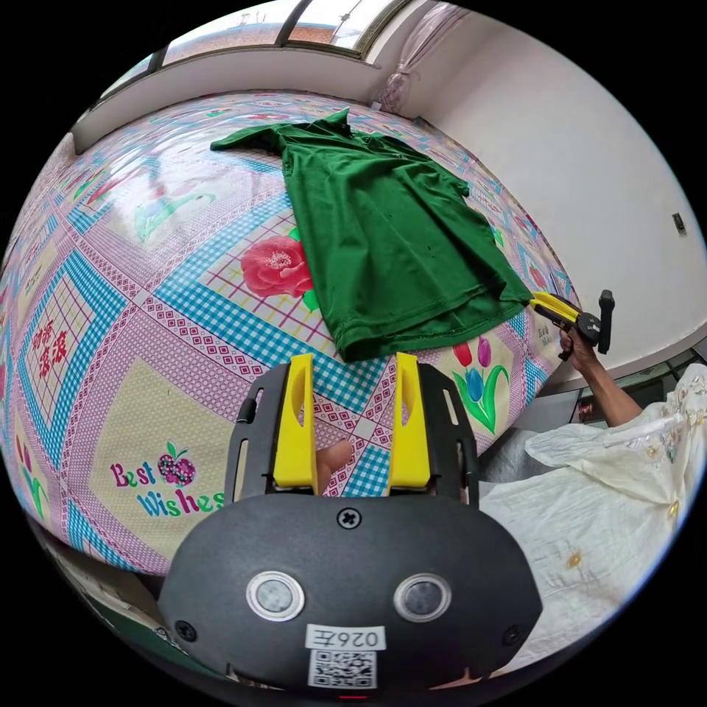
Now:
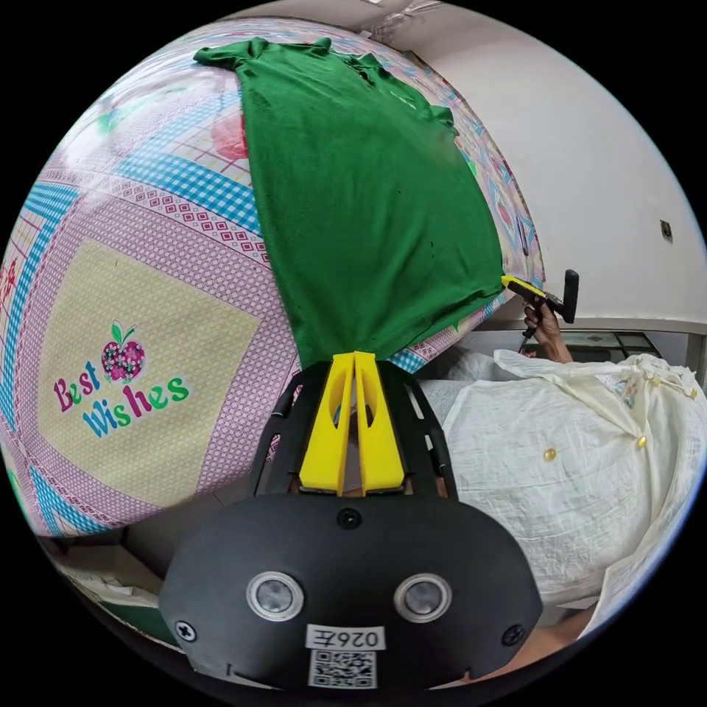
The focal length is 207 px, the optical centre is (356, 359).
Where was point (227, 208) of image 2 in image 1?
[261, 352]
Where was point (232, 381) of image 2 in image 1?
hidden
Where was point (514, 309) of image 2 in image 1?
[564, 370]
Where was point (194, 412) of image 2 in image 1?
hidden
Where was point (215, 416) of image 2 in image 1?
hidden
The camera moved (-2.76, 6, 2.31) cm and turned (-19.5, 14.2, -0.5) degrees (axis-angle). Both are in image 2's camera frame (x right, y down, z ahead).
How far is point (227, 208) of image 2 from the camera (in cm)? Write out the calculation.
Same point in image 1: (261, 352)
Lens distortion: too large to triangulate
Depth by eye ≈ 12.7 cm
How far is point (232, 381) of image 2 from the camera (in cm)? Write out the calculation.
Same point in image 1: hidden, so can't triangulate
Depth by eye ≈ 14.9 cm
